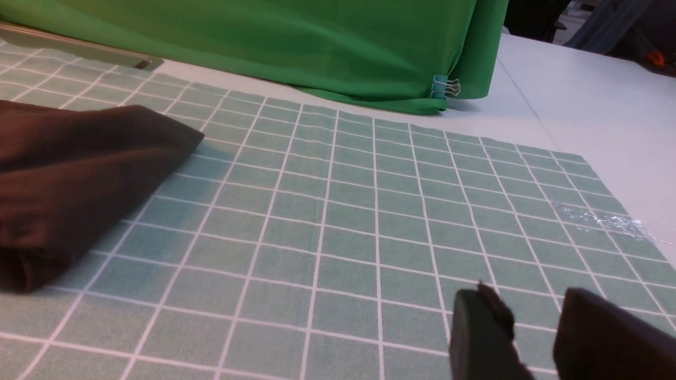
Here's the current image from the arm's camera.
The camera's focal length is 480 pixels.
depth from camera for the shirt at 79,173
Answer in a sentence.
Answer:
The depth is 34.4 cm.
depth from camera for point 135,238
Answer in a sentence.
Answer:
The depth is 35.1 cm.
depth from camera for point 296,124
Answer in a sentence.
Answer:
The depth is 56.3 cm.
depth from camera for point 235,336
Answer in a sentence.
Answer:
The depth is 29.6 cm.
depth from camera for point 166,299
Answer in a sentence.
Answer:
The depth is 31.0 cm.
